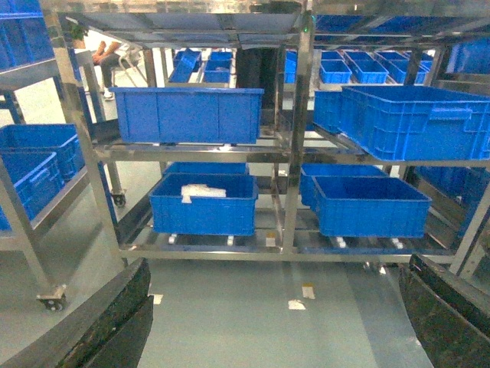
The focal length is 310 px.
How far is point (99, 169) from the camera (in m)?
1.01
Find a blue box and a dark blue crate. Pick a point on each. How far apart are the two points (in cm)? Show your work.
Blue box: pixel (155, 115), depth ≈ 97.9 cm
Dark blue crate: pixel (230, 215), depth ≈ 122.6 cm
Difference in the image plane ≈ 40.0 cm
Depth difference = 122.6 − 97.9 = 24.7 cm
Straight-line distance = √(difference in the image plane² + depth difference²) = √(40.0² + 24.7²) = 47.0 cm
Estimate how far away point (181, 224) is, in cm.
124.9
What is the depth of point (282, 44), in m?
1.29
